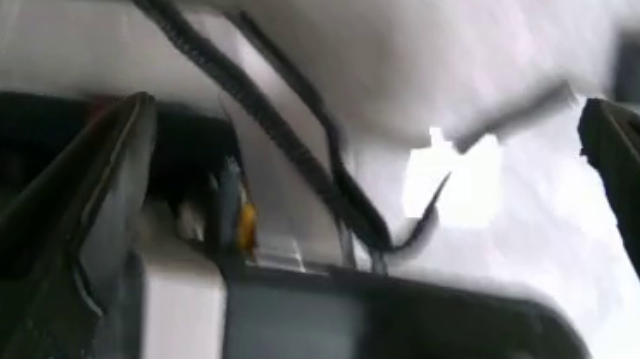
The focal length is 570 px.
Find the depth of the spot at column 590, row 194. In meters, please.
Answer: Depth: 0.792 meters.
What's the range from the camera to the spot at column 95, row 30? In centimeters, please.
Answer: Close to 52.8 centimeters.
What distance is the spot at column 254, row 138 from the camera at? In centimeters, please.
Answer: The depth is 56.1 centimeters.
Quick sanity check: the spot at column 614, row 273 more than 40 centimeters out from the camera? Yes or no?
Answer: Yes
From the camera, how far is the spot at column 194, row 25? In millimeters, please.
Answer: About 522 millimeters.
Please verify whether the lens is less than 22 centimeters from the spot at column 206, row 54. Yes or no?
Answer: No
